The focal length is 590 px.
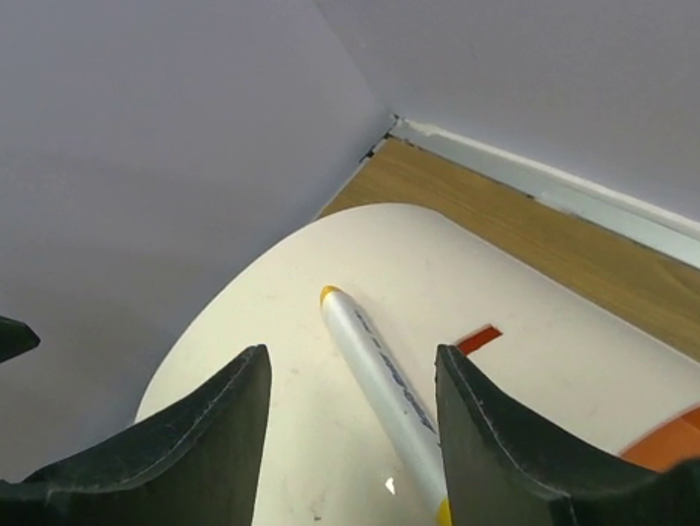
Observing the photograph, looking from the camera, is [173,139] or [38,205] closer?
[38,205]

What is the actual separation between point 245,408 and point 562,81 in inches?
15.00

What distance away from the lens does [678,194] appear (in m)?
0.418

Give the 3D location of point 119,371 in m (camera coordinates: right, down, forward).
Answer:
(-0.260, 0.123, 0.671)

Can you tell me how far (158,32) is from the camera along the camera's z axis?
1.809 feet

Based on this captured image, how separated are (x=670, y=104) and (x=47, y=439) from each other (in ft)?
2.222

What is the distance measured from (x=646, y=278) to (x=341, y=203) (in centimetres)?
33.6

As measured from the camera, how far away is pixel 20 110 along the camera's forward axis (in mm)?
518

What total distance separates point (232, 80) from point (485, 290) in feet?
1.550

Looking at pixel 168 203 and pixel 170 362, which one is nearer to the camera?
pixel 170 362

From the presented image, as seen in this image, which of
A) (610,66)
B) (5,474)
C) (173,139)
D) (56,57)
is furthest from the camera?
(5,474)

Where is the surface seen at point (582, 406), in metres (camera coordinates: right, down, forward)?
(0.063, 0.039, 0.157)

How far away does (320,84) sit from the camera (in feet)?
2.166

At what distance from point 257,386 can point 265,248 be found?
585 mm

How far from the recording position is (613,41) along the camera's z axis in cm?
34.9

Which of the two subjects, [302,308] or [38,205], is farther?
[38,205]

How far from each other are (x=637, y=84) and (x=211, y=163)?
1.383 ft

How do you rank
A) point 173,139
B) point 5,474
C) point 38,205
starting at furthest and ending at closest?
point 5,474
point 173,139
point 38,205

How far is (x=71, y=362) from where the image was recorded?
2.085ft

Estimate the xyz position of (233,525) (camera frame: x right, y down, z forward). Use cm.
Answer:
(-2.1, 4.8, 10.7)

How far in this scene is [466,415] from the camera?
0.315ft

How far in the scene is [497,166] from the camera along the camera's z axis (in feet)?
1.861

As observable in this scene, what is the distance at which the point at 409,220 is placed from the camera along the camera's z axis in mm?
263
